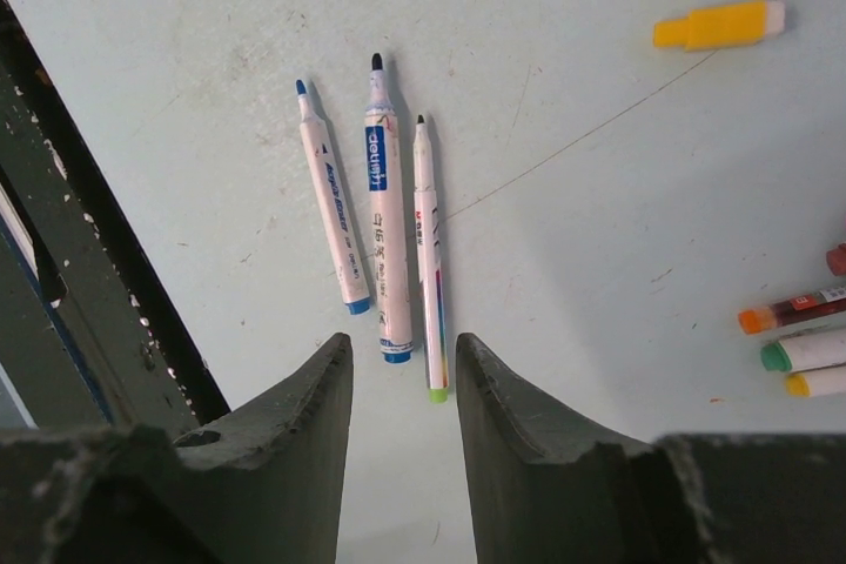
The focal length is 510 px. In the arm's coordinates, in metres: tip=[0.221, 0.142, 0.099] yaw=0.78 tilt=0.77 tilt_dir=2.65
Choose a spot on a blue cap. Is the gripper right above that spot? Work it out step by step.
Blue cap: at (357, 308)
Where the gripper would land: (459, 289)
Gap right in the picture ≈ -0.048 m
Gap up in the picture ≈ -0.010 m
Picture right, in the arm's axes = (cos(yaw), sin(yaw)) = (cos(0.78), sin(0.78)) = (0.711, 0.703)
Picture up, in the arm's axes = (-sin(yaw), cos(yaw)) = (-0.703, 0.711)
Move = gap right * picture right + gap up * picture up = -0.048 * (0.711, 0.703) + (-0.010) * (-0.703, 0.711) = (-0.027, -0.041) m
New position = tip + move = (0.221, 0.142) + (-0.027, -0.041) = (0.194, 0.101) m
Length of the move = sqrt((-0.027)^2 + (-0.041)^2) = 0.049 m
Lined up (within 0.02 m)? 0.049 >= 0.02, so no
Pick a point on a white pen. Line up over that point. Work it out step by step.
White pen: at (322, 163)
Where the gripper would land: (459, 289)
Gap right in the picture ≈ -0.063 m
Gap up in the picture ≈ 0.058 m
Picture right, in the arm's axes = (cos(yaw), sin(yaw)) = (cos(0.78), sin(0.78)) = (0.711, 0.703)
Picture up, in the arm's axes = (-sin(yaw), cos(yaw)) = (-0.703, 0.711)
Move = gap right * picture right + gap up * picture up = -0.063 * (0.711, 0.703) + 0.058 * (-0.703, 0.711) = (-0.086, -0.003) m
New position = tip + move = (0.221, 0.142) + (-0.086, -0.003) = (0.135, 0.139) m
Length of the move = sqrt((-0.086)^2 + (-0.003)^2) = 0.086 m
Already lined up (within 0.02 m)? 0.086 >= 0.02, so no
